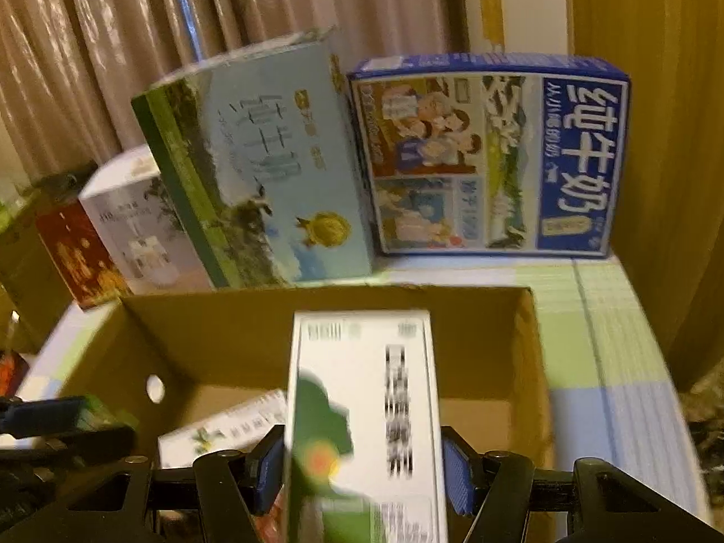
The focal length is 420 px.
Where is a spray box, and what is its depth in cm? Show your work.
Position in the image: (367, 429)
Opposite edges: (285, 432), (440, 429)
Size in the image = √((440 - 285)² + (432 - 429)²) = 155 px
Physical size ≈ 4.8 cm
Depth = focal length × physical size / size in the image = 420 × 4.8 / 155 = 13.0 cm
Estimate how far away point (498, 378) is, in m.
0.32
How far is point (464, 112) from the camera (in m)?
0.36
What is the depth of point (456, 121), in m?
0.36
